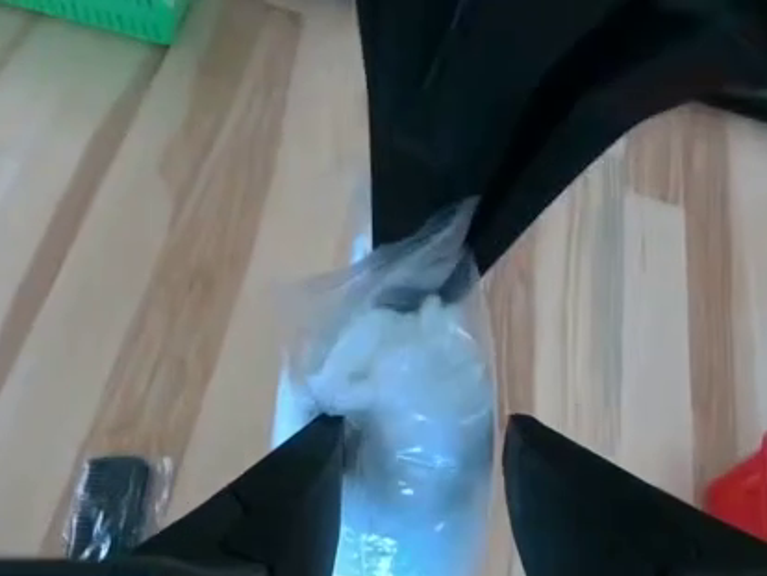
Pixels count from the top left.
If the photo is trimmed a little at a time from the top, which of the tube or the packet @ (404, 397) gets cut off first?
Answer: the packet
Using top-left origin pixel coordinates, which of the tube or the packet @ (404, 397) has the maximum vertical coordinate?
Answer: the tube
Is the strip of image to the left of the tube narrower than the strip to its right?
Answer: yes
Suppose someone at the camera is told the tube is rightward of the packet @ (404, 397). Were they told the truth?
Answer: no
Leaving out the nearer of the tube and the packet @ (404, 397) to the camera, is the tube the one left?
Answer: yes
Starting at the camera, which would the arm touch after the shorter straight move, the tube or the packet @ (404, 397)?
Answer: the packet
